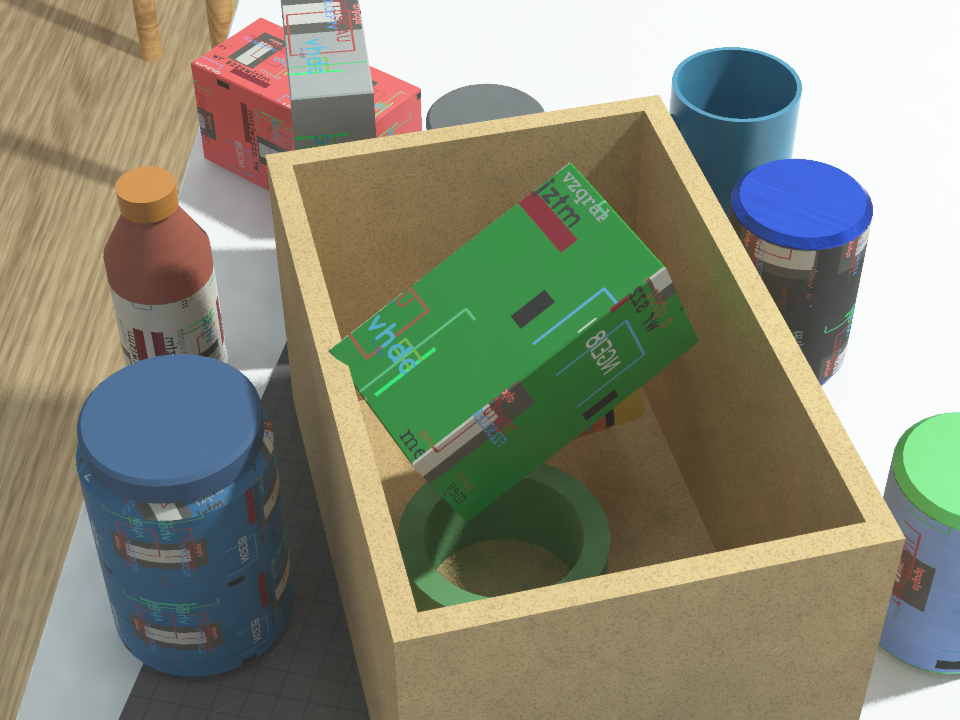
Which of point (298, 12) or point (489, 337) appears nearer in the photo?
point (489, 337)

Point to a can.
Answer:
(806, 249)

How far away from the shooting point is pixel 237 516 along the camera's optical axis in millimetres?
756

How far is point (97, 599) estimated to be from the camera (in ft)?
2.83

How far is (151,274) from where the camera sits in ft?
2.89

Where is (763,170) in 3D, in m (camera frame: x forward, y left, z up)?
(0.924, -0.151, 0.101)

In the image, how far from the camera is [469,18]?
123.5 cm

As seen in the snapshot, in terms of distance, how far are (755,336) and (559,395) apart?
0.306 feet

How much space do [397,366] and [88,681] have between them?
0.24m

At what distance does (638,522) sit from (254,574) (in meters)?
0.21

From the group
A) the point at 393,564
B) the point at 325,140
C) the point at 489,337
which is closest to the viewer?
the point at 393,564

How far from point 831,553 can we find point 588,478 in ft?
0.87

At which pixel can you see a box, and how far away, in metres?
[518, 342], 0.713 metres

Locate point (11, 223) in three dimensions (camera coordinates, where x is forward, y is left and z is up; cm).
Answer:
(202.8, 54.8, 16.0)

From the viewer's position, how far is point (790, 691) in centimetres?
71.7

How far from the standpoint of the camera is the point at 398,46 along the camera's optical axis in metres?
1.21

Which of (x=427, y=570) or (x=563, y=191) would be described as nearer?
(x=563, y=191)

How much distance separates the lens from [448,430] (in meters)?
0.71

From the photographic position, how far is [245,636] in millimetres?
809
